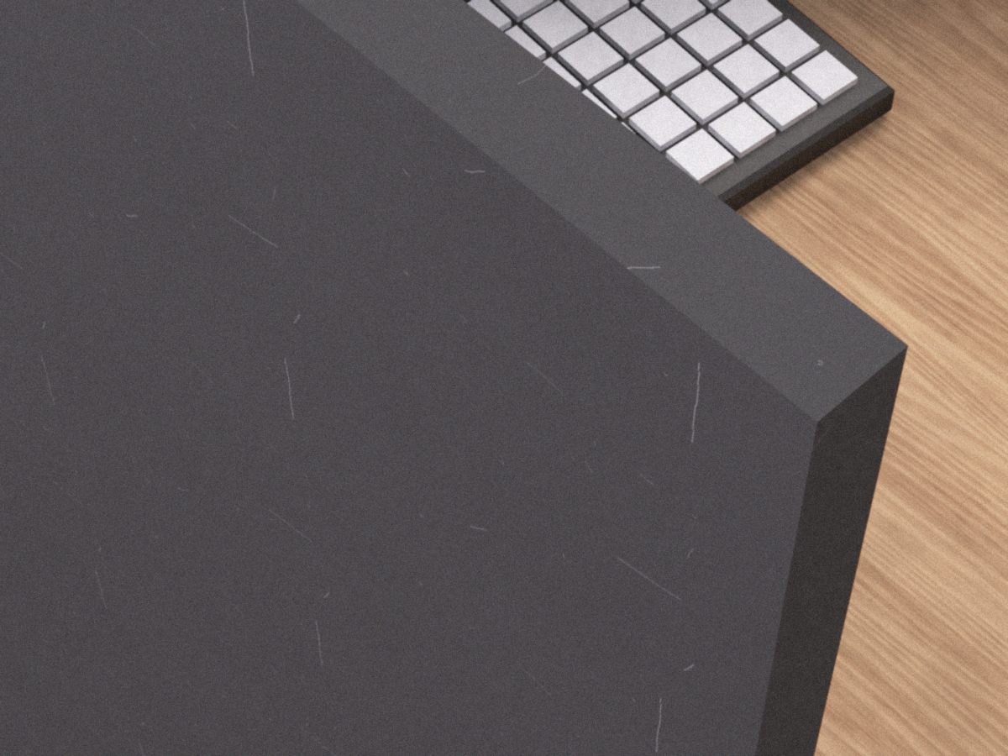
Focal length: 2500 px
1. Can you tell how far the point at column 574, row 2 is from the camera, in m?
0.876 metres.
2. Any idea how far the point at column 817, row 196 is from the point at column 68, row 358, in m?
approx 0.313 metres
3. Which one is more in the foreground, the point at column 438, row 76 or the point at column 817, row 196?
The point at column 438, row 76 sits closer.
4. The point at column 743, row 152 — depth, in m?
0.837 metres.
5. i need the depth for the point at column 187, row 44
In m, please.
It's about 0.455 metres away.
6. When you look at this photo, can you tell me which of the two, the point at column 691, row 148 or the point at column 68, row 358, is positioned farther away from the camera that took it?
It's the point at column 691, row 148.
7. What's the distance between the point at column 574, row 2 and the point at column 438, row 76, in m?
Roughly 0.483 metres.
